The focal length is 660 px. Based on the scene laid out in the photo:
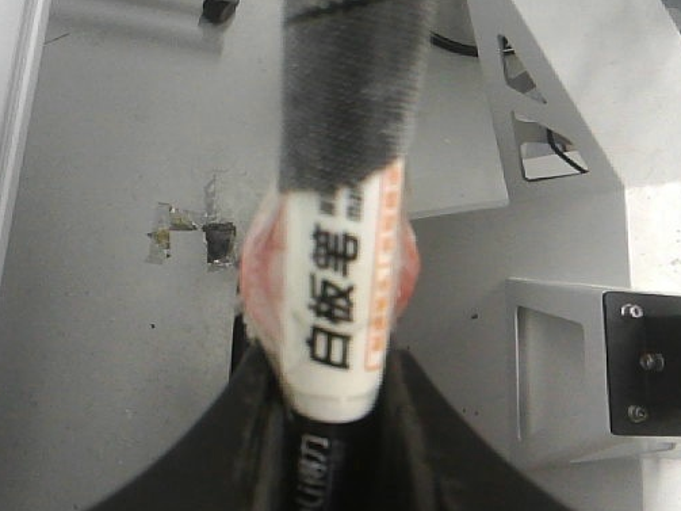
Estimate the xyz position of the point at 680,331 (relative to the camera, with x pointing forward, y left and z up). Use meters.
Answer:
(0.327, -0.165, -0.037)

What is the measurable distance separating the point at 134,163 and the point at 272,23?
0.350m

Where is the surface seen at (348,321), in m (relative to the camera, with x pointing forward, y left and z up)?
(0.087, -0.001, -0.009)

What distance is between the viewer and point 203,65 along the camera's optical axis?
43.52 inches

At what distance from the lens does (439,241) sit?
671 millimetres

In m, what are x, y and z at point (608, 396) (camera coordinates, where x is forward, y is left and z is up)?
(0.338, -0.134, -0.071)

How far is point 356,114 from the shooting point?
0.245 feet

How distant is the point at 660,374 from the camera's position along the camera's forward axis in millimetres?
336

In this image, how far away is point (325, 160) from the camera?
7.8 cm

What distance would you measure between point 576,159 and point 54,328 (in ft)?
2.544

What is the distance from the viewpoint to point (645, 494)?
0.447 metres

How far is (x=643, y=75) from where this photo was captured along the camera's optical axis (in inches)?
17.68

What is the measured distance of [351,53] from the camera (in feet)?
0.235

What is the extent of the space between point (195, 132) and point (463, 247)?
1.971 feet

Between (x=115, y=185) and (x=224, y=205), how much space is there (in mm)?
169

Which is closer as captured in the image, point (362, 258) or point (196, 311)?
point (362, 258)

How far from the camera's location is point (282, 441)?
0.095 metres

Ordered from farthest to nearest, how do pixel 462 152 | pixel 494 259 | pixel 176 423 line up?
pixel 462 152, pixel 176 423, pixel 494 259

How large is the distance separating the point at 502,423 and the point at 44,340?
2.275 ft

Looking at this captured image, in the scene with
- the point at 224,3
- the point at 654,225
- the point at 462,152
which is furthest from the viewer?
the point at 462,152

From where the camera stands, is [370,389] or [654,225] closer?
[370,389]

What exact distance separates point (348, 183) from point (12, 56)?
14.15 inches
